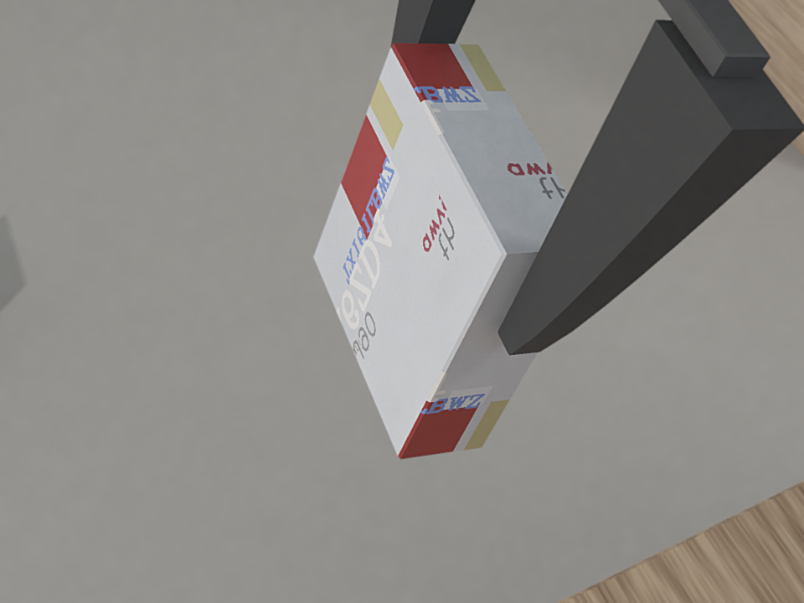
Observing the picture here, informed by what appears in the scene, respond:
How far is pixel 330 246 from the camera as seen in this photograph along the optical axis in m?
0.40

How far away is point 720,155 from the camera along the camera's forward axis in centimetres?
24.9

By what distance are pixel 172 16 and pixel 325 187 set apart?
451mm

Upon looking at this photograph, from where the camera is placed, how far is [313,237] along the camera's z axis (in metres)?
1.53

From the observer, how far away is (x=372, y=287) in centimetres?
37.1

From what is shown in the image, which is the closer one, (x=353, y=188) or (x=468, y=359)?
(x=468, y=359)

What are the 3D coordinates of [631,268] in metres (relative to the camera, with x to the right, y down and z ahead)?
(0.050, -0.007, 0.287)

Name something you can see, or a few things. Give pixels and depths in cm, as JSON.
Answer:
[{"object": "box", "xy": [437, 244], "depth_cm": 33.4}]

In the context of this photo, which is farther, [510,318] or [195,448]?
[195,448]

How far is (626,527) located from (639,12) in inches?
28.63

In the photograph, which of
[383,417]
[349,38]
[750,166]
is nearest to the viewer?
[750,166]

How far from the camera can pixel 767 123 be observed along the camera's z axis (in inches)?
9.67

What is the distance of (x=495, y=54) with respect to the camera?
1.66 meters

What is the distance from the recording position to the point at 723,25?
0.25 meters

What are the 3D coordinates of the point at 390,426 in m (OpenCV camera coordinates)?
(-0.003, 0.035, 0.367)

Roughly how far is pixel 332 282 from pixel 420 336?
0.187ft

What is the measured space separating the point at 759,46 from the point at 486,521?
1031 millimetres

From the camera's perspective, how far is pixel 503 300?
0.32 metres
